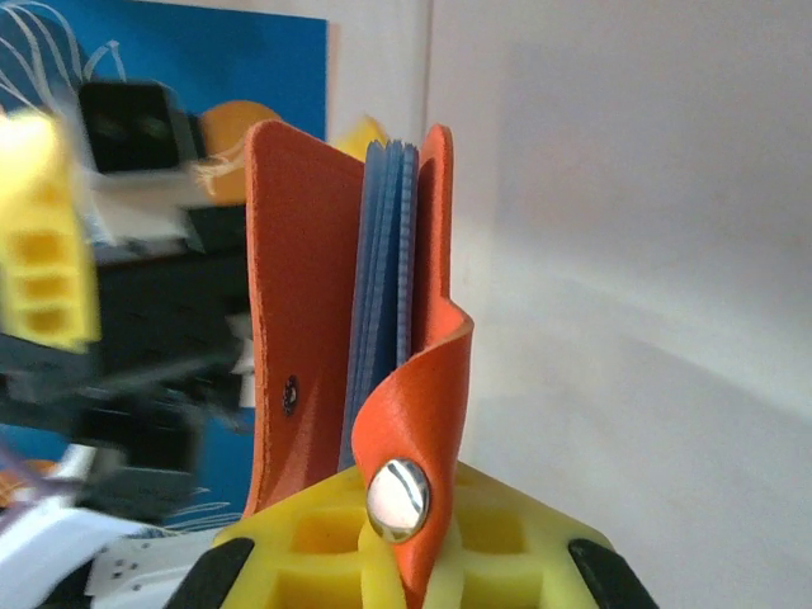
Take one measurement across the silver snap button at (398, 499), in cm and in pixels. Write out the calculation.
Real size ≈ 1.0 cm
Edges: (398, 459), (398, 543)
Size in pixels = 543 - 459 = 84 px
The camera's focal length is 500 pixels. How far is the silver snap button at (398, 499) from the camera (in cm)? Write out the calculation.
Depth = focal length · real size / size in pixels = 500 · 1.0 / 84 = 6.0 cm
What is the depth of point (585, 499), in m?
0.291
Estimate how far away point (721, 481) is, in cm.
19.6
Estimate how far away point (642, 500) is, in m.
0.242
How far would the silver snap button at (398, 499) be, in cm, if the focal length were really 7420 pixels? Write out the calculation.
Depth = focal length · real size / size in pixels = 7420 · 1.0 / 84 = 88.3 cm
